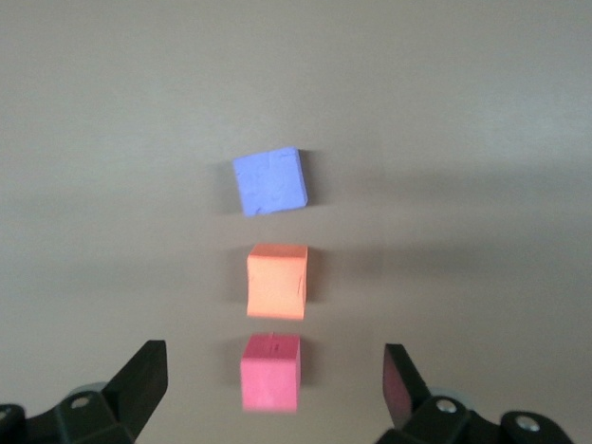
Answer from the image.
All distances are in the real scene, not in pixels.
If I drew a straight line from the spot at (355, 163) to the spot at (446, 28), how long would it be? -> 164mm
How far does the camera sit from the spot at (387, 418)? -> 453mm
At what distance from the camera does the spot at (419, 143) appear? -> 396mm
Where along the depth axis is the spot at (355, 163), counting from the camera? -> 405mm
Which is closer: the spot at (446, 28), the spot at (219, 288)? -> the spot at (446, 28)
